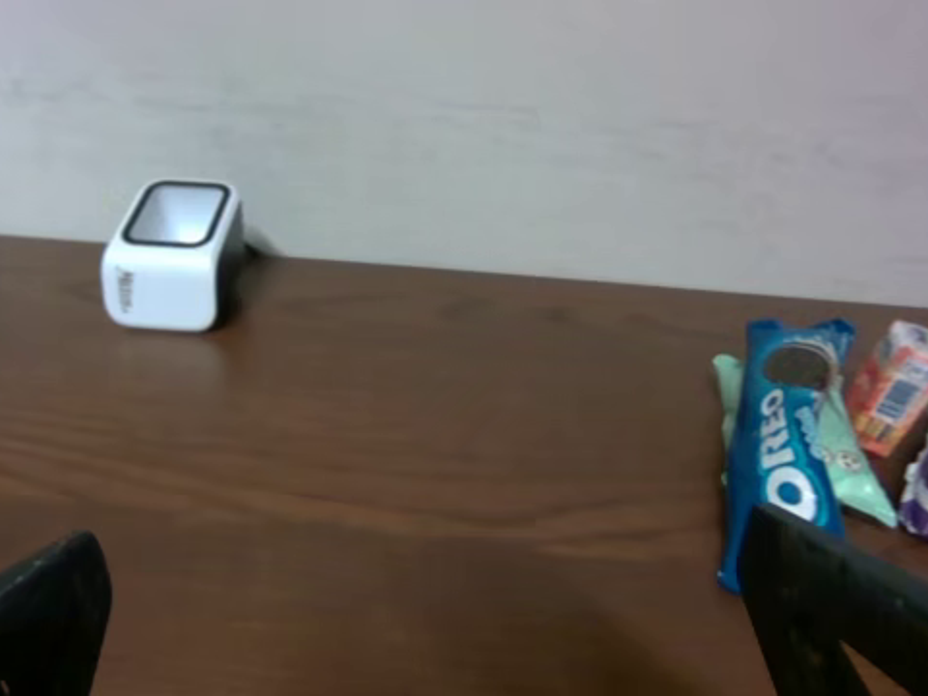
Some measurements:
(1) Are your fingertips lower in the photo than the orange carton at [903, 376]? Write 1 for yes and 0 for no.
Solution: 1
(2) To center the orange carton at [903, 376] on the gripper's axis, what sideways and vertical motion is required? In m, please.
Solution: 0.300 right, then 0.102 down
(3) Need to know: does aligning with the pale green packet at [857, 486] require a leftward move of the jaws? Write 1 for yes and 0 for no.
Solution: 0
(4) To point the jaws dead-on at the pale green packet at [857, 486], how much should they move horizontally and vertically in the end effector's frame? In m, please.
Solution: 0.245 right, then 0.140 down
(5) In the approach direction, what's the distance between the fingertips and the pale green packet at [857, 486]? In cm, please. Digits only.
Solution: 20.7
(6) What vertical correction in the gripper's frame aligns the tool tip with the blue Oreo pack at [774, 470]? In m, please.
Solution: 0.120 down
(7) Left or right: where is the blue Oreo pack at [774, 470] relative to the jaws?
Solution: right
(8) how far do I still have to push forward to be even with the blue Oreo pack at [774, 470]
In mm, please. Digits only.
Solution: 194
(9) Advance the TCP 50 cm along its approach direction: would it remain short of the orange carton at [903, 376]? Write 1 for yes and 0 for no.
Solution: 0
